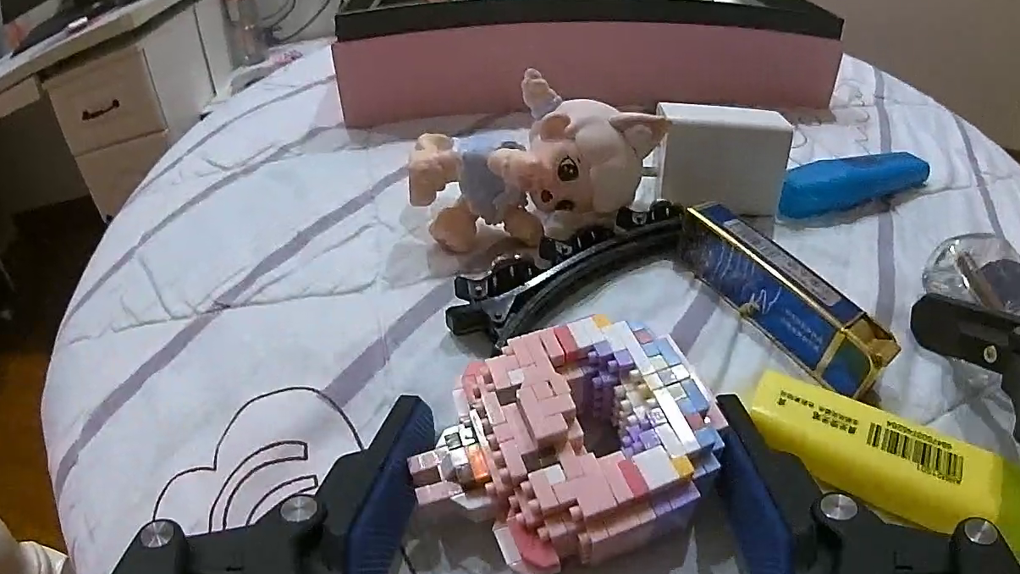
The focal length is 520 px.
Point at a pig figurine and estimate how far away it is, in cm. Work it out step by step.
Pixel: (582, 156)
Edge pixels: (430, 228), (618, 111)
Size in pixels = √((618 − 430)² + (228 − 111)²) = 221 px
Actual size ≈ 7.2 cm
Depth = focal length × actual size / size in pixels = 520 × 7.2 / 221 = 16.9 cm
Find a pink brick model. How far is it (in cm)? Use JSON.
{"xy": [516, 466], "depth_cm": 8.7}
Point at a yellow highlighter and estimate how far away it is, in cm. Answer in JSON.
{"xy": [935, 481], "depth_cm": 9.2}
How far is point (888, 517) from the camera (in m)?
0.10
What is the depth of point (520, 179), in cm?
15.0
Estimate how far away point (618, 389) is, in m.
0.10
